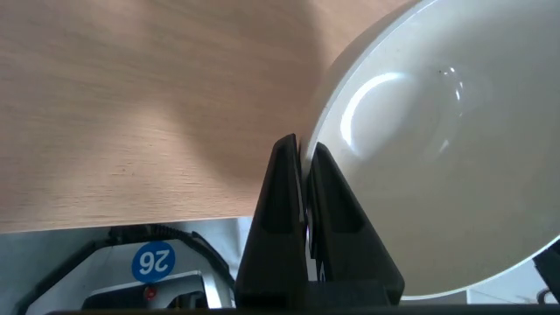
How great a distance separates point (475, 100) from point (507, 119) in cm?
2.2

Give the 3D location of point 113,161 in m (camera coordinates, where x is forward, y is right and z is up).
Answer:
(0.105, -0.062, 0.000)

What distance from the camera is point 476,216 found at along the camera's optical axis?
7.30 inches

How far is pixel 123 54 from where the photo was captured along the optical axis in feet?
0.36

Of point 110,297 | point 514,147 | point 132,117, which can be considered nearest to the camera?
point 132,117

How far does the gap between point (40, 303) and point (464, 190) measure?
69.6 centimetres

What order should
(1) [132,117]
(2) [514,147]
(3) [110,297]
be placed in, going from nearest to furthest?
(1) [132,117] < (2) [514,147] < (3) [110,297]

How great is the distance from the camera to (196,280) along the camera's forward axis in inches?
28.02

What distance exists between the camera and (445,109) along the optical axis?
0.18 m

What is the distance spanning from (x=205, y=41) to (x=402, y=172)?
150mm

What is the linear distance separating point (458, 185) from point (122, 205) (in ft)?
0.67

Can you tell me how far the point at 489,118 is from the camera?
18.1cm

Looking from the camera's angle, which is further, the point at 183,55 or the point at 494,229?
the point at 494,229

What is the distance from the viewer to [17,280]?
63.9 cm

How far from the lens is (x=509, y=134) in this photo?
176 millimetres

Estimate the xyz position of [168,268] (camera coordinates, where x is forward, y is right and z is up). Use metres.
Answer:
(0.657, -0.259, -0.247)

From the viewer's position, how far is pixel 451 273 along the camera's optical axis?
6.71 inches

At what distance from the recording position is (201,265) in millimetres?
717

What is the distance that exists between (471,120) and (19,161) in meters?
0.23

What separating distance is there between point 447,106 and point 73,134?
20.3 cm

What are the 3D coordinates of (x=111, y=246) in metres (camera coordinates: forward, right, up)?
(0.573, -0.343, -0.171)

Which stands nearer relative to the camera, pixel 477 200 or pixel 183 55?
pixel 183 55

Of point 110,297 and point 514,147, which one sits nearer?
point 514,147
